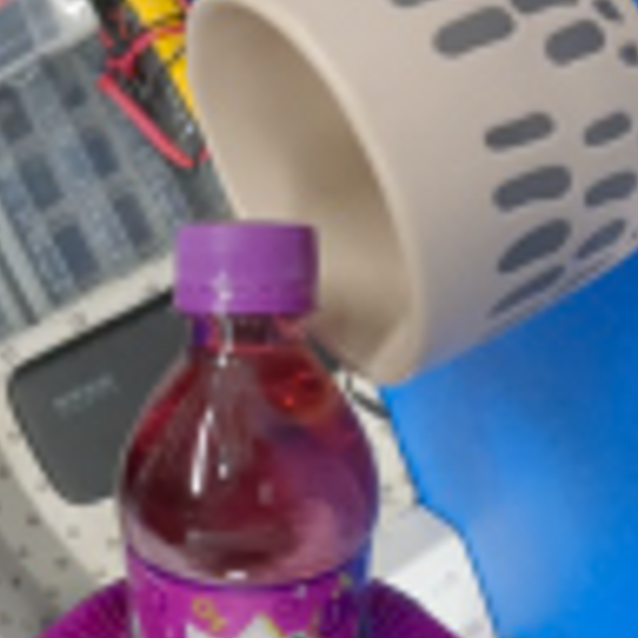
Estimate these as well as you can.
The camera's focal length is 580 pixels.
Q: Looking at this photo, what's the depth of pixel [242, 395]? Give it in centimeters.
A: Approx. 10.2cm
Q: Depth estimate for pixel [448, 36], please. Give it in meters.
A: Approx. 0.085m
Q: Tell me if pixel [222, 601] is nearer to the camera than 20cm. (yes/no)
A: Yes
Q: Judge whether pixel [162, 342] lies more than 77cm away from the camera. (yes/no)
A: No
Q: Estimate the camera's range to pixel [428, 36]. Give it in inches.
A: Approx. 3.3in
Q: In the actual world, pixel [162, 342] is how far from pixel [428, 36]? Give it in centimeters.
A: Approx. 30.2cm
